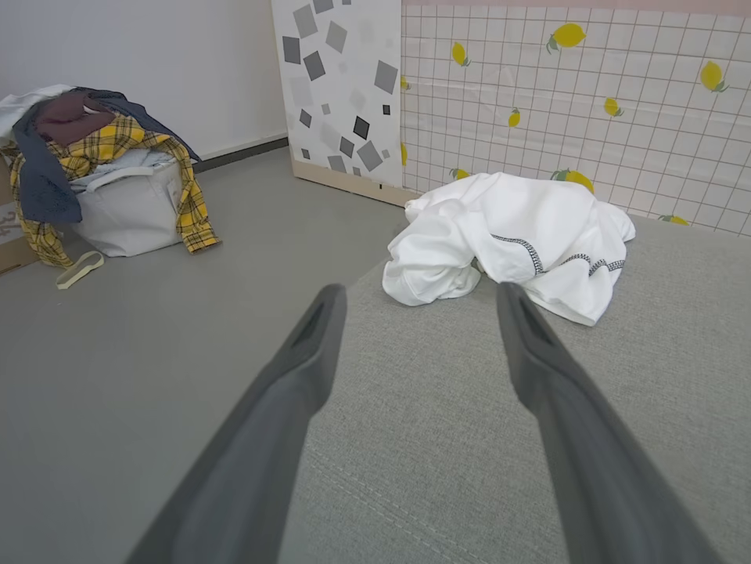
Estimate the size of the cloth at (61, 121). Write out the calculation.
Actual size ≈ 15.3 cm
Opposite edges: (40, 134), (97, 102)
Size in the image = √((97 - 40)² + (134 - 102)²) = 65 px
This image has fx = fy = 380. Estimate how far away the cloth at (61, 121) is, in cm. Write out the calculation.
Depth = focal length · actual size / size in the image = 380 · 15.3 / 65 = 89.4 cm
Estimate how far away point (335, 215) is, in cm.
135.8
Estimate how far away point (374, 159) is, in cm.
135.0
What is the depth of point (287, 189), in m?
1.552
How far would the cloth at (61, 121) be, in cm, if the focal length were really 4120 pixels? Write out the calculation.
Depth = focal length · actual size / size in the image = 4120 · 15.3 / 65 = 969.8 cm
